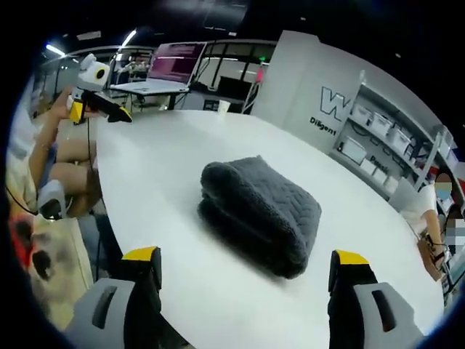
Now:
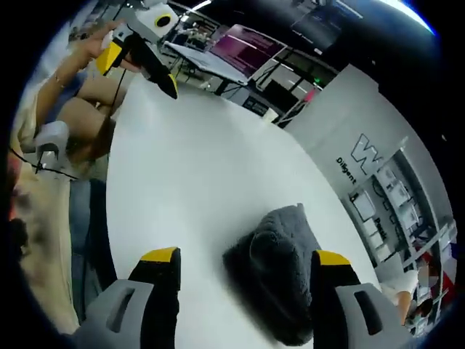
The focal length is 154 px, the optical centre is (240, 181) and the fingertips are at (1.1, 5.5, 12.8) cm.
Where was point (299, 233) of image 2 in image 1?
[256, 170]
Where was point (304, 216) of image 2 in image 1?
[263, 161]
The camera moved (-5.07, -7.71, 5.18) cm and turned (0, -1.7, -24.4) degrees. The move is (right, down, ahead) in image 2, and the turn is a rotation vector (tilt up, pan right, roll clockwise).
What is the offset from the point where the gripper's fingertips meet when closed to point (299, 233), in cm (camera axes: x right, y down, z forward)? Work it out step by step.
In image 1: (256, 170)
Lens distortion: too large to triangulate
Depth by eye: about 22.2 cm
Right of the camera: about 9.4 cm
Down from the camera: about 8.3 cm
Offset = (right, down, depth) - fingertips = (9.4, 8.3, 22.2) - (1.1, 5.5, 12.8) = (8.3, 2.8, 9.4) cm
Between the fingers? no
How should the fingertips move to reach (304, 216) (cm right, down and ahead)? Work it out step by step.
In image 1: (263, 161)
Lens distortion: small
Without the rotation = (263, 161) rotated by (0, 1.7, 24.4) degrees = (274, 173)
Shift in y = 173 - 216 = -43 px
Pixels from centre = 173 - 181 = -8 px
Depth = (focal length * move down - pixels from centre * move ahead) / shift = (154 * (-7.71) - (-8) * 5.18) / (-43) = (-1187.34 - (-41.44)) / (-43) = -1145.9 / (-43) = 26.6 cm
Right of the camera: about 12.0 cm
Down from the camera: about 6.6 cm
Offset = (right, down, depth) - fingertips = (12.0, 6.6, 26.6) - (1.1, 5.5, 12.8) = (10.9, 1.1, 13.8) cm
Between the fingers? no
